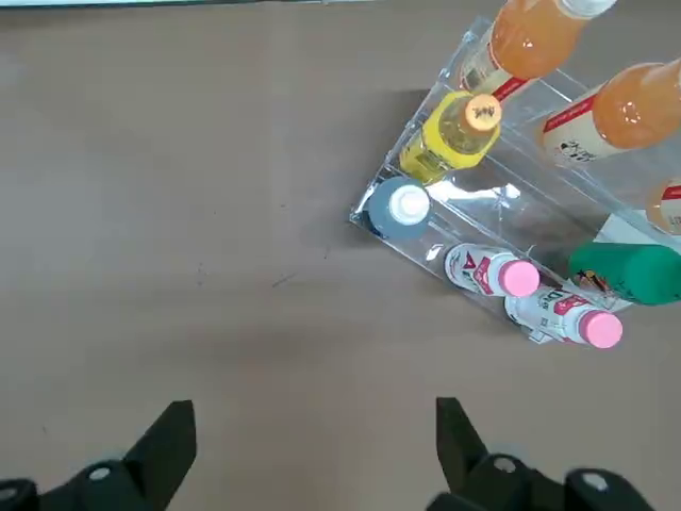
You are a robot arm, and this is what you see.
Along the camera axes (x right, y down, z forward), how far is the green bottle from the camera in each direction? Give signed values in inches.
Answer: 12.2, 0.7, 16.6
